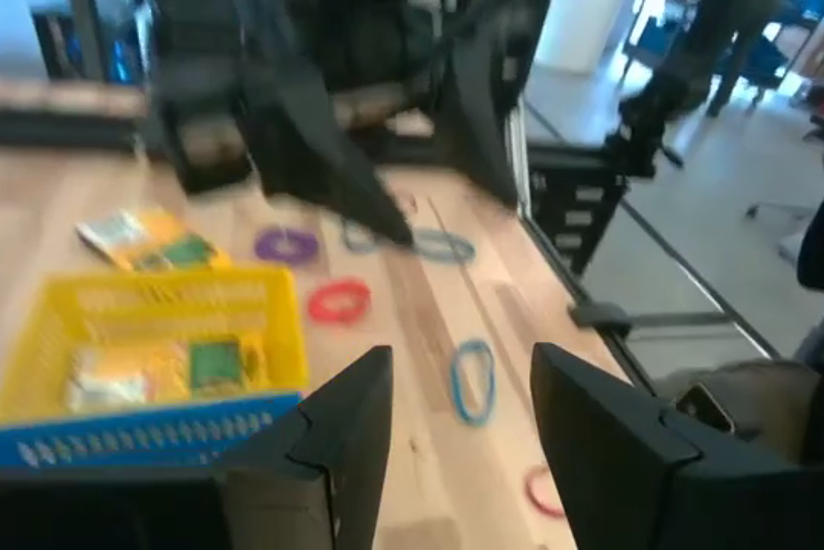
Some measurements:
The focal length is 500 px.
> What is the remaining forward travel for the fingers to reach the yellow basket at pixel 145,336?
Approx. 213 millimetres.
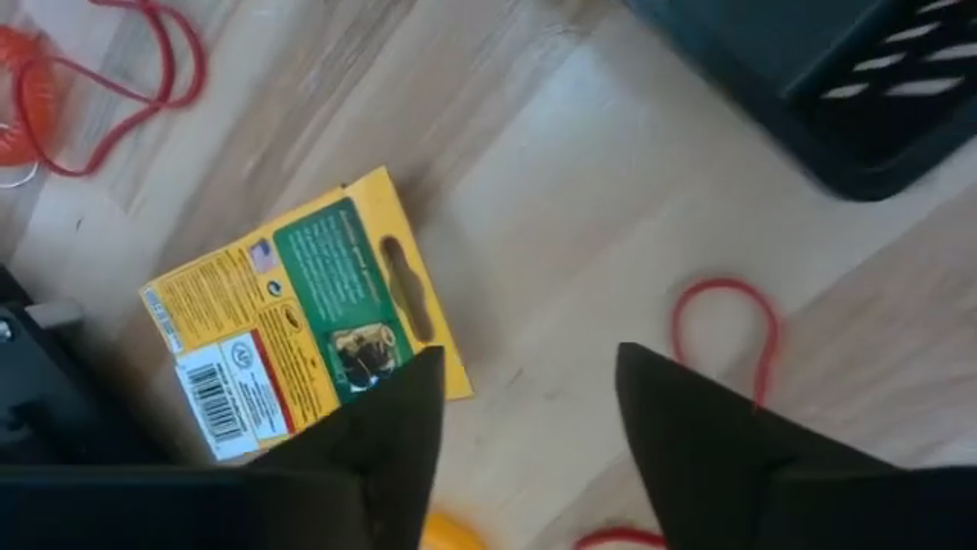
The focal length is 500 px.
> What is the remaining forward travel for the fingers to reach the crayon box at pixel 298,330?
Approx. 50 millimetres.
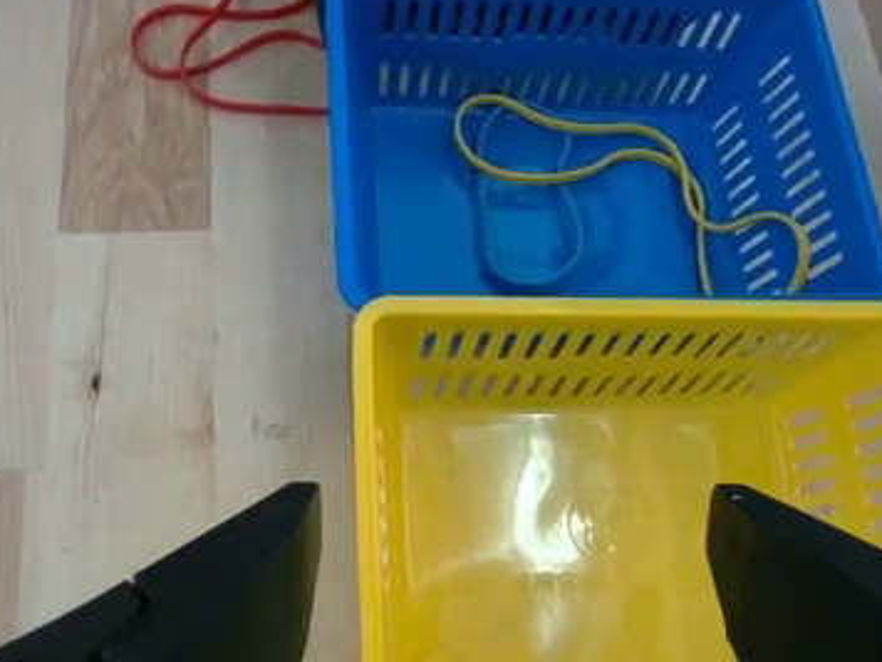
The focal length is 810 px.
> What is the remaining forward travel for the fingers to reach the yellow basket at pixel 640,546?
Approx. 113 millimetres.
